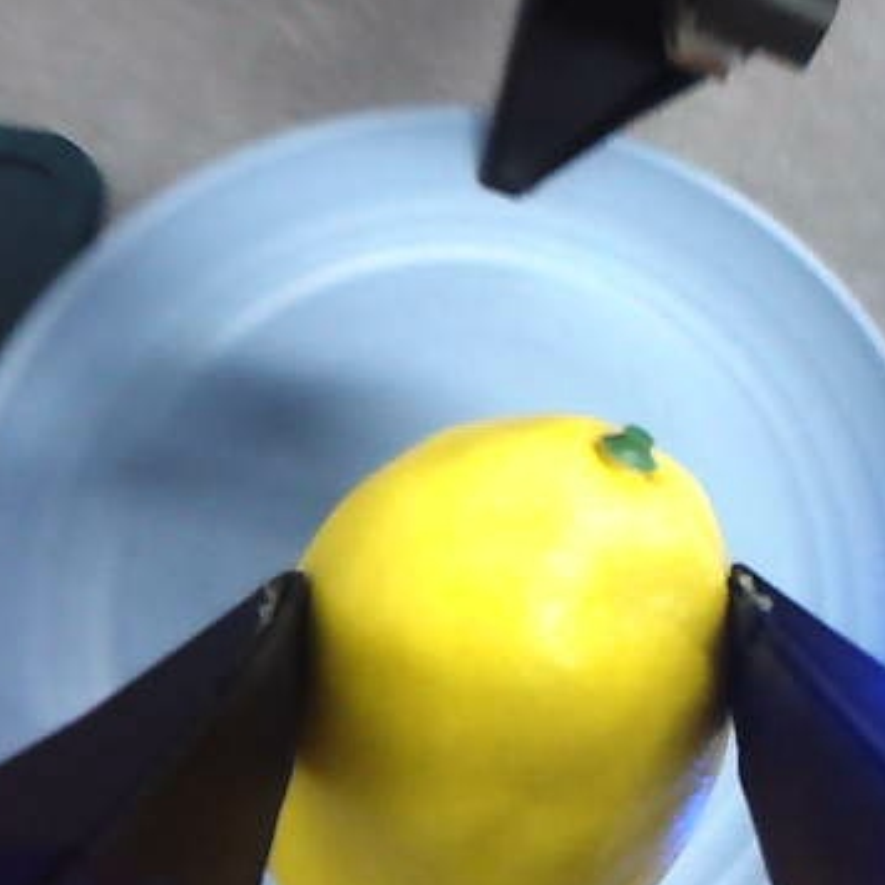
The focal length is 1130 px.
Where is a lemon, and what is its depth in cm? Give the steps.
Pixel: (508, 756)
Endpoints: (314, 678), (719, 720)
Apparent size = √((719 - 314)² + (720 - 678)²) = 407 px
Physical size ≈ 4.3 cm
Distance = focal length · physical size / apparent size = 1130 · 4.3 / 407 = 11.9 cm
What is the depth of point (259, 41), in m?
0.409
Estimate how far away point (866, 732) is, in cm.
8.2
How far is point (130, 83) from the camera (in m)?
0.407
